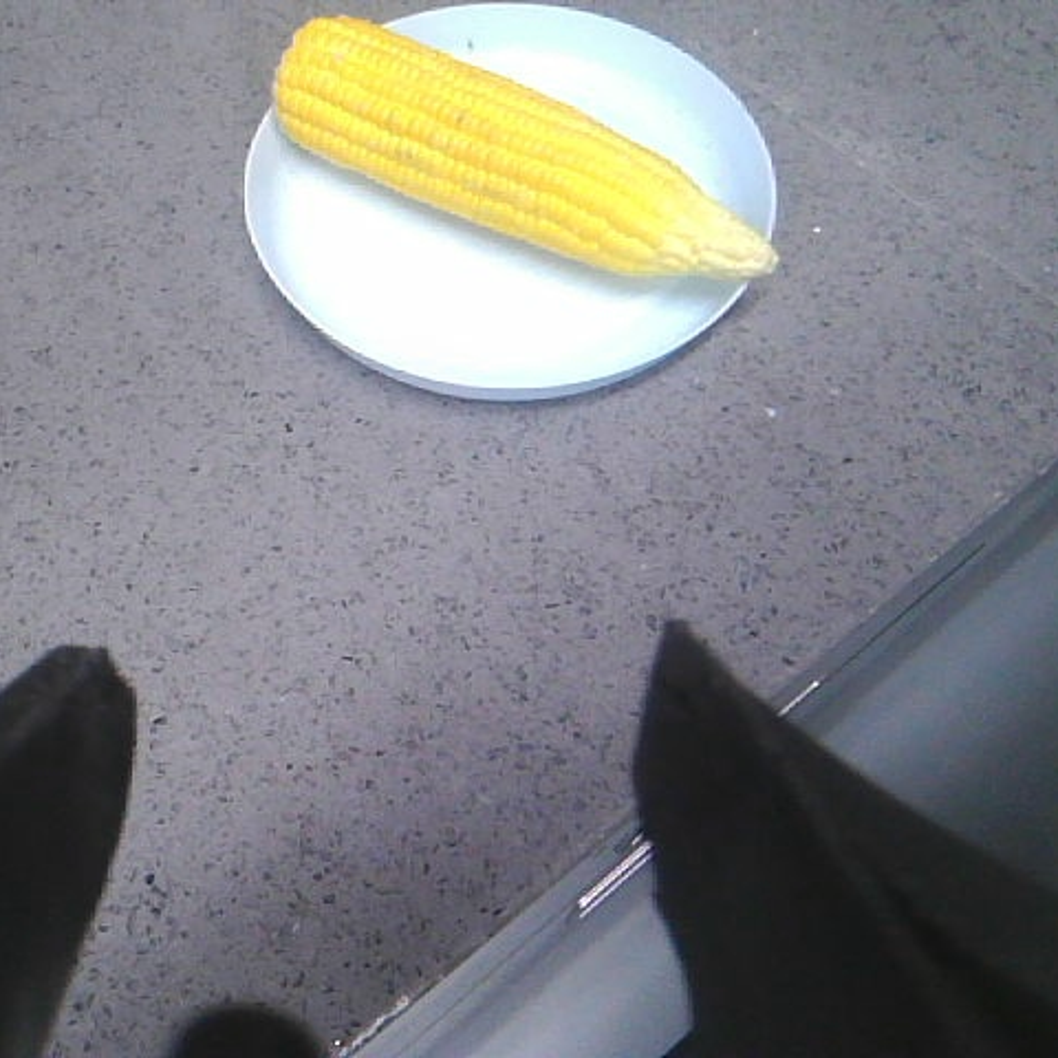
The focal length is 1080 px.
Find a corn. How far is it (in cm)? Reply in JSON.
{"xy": [435, 126], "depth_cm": 35.8}
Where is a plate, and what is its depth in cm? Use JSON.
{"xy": [450, 307], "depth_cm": 37.0}
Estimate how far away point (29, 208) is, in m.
0.407
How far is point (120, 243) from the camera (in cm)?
39.6
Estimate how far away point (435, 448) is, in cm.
34.6
